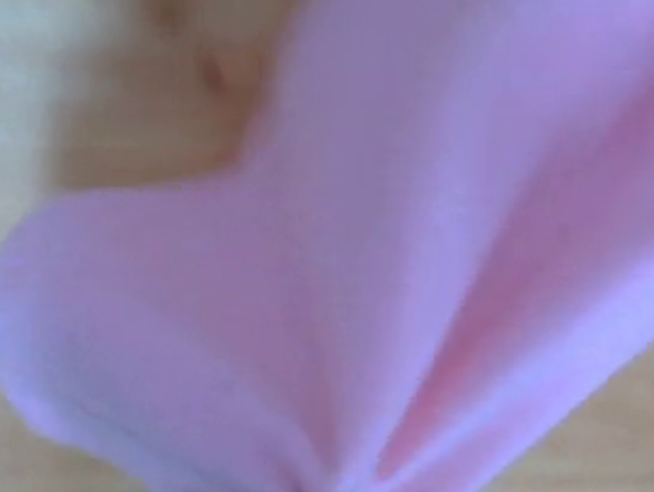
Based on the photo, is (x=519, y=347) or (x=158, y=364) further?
(x=519, y=347)

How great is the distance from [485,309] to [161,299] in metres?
0.094

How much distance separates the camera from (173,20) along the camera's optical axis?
25.8cm

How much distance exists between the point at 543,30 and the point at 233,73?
0.086 meters

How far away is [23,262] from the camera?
0.858ft

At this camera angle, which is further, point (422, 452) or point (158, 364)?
point (422, 452)

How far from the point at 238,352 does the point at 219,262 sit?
2.7 cm

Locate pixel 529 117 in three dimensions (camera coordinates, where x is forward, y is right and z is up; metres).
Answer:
(0.279, 0.058, 0.036)

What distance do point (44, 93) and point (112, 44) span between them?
0.022 meters

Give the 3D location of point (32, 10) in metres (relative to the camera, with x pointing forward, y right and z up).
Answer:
(0.249, -0.075, 0.059)

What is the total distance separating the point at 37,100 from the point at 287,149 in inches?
2.67

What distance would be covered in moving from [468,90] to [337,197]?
0.046 meters

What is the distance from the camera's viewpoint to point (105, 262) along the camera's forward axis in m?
0.260

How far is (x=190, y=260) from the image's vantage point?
263 millimetres

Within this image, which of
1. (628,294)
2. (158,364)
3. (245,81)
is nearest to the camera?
(158,364)

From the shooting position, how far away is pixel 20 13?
24.9cm

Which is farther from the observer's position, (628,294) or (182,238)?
(628,294)

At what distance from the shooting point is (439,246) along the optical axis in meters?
0.272

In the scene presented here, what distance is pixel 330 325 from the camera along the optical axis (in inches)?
10.34

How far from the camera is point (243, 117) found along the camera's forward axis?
0.269 m

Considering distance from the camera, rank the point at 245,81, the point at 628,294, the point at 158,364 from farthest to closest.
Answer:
the point at 628,294
the point at 245,81
the point at 158,364

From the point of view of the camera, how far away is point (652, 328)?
1.048 ft

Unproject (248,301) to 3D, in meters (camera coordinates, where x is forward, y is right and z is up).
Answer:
(0.261, -0.022, -0.016)
